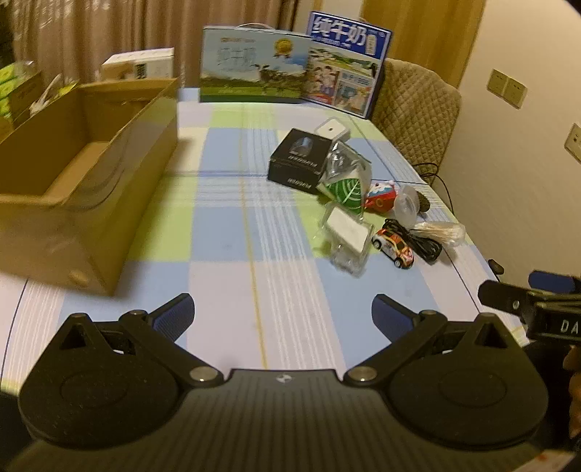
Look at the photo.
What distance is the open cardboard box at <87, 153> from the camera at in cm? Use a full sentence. In this image, the depth of the open cardboard box at <87, 153> is roughly 40.5 centimeters.
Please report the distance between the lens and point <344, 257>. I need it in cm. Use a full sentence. The camera sees point <344, 257> at a depth of 31.1 centimeters.
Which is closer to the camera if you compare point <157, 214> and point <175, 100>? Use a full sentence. Of point <175, 100> and point <157, 214>, the one nearer the lens is point <157, 214>.
